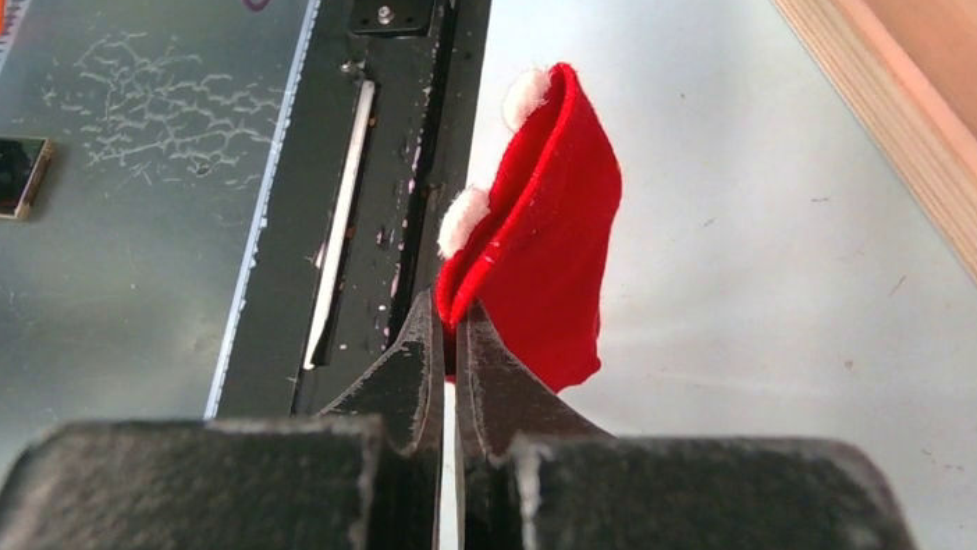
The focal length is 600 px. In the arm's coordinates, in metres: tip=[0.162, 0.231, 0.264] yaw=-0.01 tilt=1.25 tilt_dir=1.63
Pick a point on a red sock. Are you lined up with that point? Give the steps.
Red sock: at (523, 233)
Going straight down, the gripper lands at: (538, 401)
Error right in the picture ≈ 0.021 m, ignoring height (the point only appears left of the landing spot because of the viewpoint)
Error up in the picture ≈ 0.009 m
Picture right, in the arm's axes = (cos(yaw), sin(yaw)) = (cos(-0.01), sin(-0.01)) = (1.000, -0.010)
Picture up, in the arm's axes = (-sin(yaw), cos(yaw)) = (0.010, 1.000)
Move = error right × picture right + error up × picture up = 0.021 × (1.000, -0.010) + 0.009 × (0.010, 1.000) = (0.021, 0.009) m
New position = tip + move = (0.162, 0.231) + (0.021, 0.009) = (0.183, 0.240) m
Length of the move = √(0.021² + 0.009²) = 0.023 m
Lined up (within 0.02 m)? 0.023 ≥ 0.02, so no
